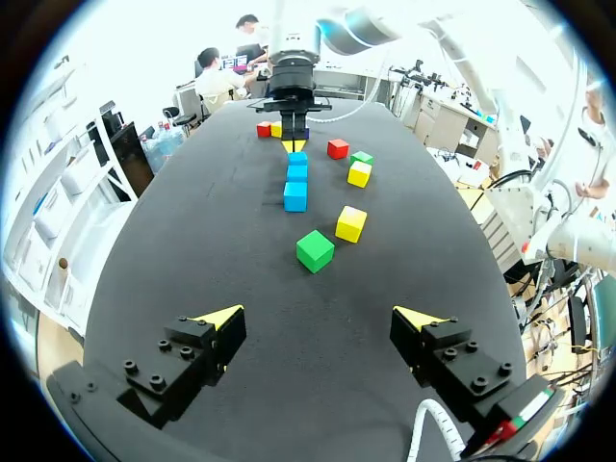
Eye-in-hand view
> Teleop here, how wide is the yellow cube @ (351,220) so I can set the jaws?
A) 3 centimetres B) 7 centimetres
A
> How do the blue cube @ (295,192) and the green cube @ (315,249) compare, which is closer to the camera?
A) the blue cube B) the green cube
B
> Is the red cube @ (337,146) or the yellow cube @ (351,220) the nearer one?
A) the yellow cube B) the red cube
A
